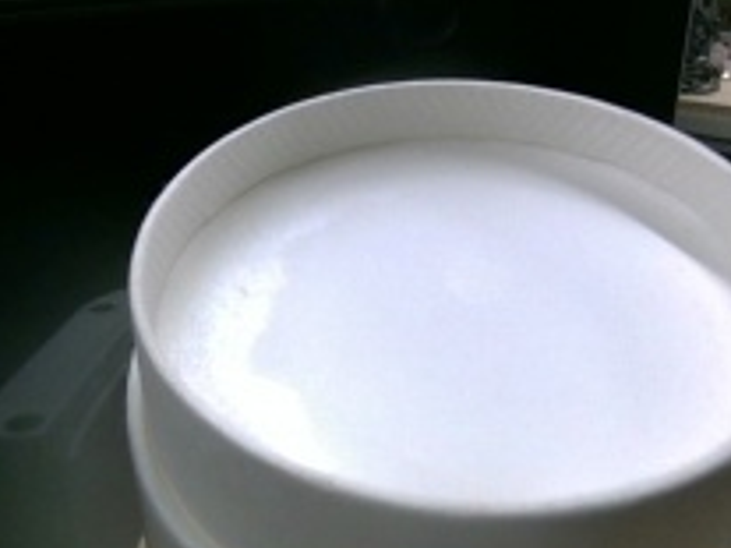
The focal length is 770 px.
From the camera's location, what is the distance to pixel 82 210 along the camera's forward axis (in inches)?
49.78

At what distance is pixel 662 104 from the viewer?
1.248 m

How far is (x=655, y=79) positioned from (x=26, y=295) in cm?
108.8

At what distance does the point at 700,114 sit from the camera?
153.9 centimetres

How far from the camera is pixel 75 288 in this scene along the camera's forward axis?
129.8 centimetres

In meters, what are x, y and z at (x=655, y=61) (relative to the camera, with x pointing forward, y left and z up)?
(1.236, -0.467, 0.342)

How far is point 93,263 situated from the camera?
1.300 meters

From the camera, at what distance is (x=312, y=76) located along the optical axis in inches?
54.42

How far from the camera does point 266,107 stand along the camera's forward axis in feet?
4.459

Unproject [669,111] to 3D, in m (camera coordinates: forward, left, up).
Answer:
(1.250, -0.496, 0.265)

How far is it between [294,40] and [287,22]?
0.105 feet

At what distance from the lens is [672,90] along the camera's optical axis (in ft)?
4.043

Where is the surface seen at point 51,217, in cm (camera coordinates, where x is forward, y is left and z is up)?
(124.5, 50.9, 9.2)

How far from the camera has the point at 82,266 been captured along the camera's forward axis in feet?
4.242

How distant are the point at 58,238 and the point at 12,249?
7.1cm
